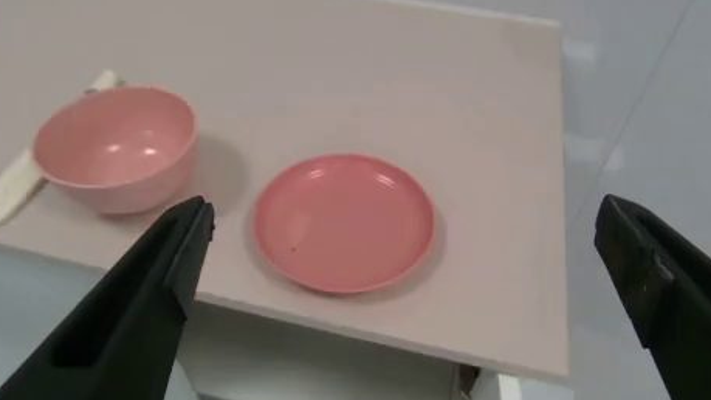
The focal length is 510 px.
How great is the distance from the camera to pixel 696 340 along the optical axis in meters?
0.082

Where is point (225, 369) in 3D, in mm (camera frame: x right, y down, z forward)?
(-198, 260, 763)

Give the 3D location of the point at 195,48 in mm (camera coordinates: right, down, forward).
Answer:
(-217, -204, 704)

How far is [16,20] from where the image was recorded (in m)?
0.758

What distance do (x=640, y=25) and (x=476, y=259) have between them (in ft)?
1.813

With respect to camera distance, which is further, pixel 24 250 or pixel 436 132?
pixel 436 132

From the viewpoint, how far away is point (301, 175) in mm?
520

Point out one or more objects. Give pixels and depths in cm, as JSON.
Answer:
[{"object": "bowl", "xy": [115, 146], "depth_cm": 54.0}, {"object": "knife", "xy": [2, 205], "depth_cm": 50.3}]

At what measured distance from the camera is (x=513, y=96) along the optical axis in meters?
0.631

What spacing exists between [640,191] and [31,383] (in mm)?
1108

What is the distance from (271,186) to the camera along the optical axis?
1.641 ft

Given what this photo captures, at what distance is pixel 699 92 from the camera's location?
82.0cm

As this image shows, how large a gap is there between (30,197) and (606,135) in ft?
2.966

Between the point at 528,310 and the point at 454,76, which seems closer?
the point at 528,310

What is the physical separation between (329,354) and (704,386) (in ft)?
2.401

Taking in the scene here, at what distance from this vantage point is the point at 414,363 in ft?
2.491

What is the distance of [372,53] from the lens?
0.697 m

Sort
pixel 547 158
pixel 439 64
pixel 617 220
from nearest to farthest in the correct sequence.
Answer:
1. pixel 617 220
2. pixel 547 158
3. pixel 439 64
